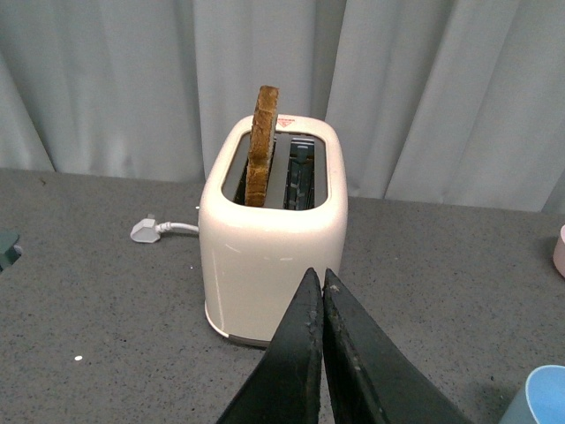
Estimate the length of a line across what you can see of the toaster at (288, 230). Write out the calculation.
Actual size ≈ 11.8 cm
Edges: (199, 230), (345, 230)
Apparent size = 345 - 199 = 146 px
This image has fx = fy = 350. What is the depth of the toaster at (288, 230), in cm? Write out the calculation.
Distance = focal length × actual size / apparent size = 350 × 11.8 / 146 = 28.3 cm
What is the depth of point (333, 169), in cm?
32.8
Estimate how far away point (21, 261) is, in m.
0.44
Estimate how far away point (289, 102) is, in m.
0.50
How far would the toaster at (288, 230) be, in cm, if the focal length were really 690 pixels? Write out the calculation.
Distance = focal length × actual size / apparent size = 690 × 11.8 / 146 = 55.8 cm
